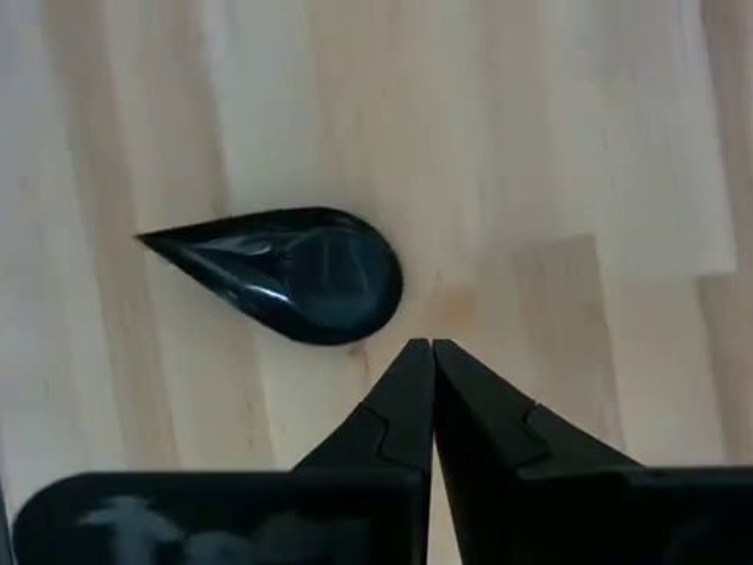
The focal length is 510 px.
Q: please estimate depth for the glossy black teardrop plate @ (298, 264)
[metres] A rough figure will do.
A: 0.18 m
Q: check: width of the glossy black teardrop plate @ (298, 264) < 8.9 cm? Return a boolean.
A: True
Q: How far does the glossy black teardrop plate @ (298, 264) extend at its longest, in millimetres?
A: 76 mm
